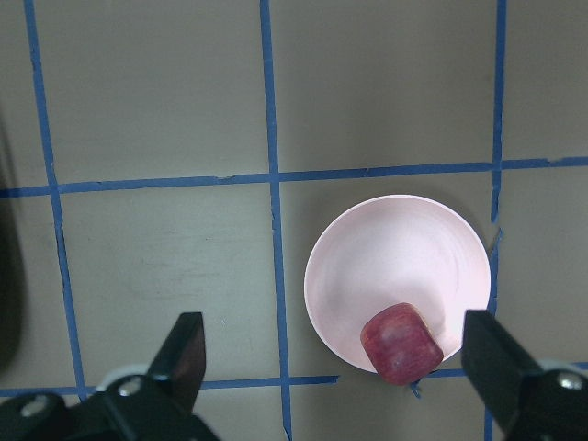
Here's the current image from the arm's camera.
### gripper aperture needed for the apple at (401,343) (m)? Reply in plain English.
The estimated width of the apple at (401,343) is 0.065 m.

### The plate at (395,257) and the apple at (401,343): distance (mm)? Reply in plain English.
The Euclidean distance from the plate at (395,257) to the apple at (401,343) measures 96 mm.

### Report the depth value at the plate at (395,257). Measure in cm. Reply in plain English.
From where the picture was taken, the plate at (395,257) is about 47.4 cm away.

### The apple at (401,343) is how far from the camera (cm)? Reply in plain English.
The apple at (401,343) is at a depth of 42.0 cm.

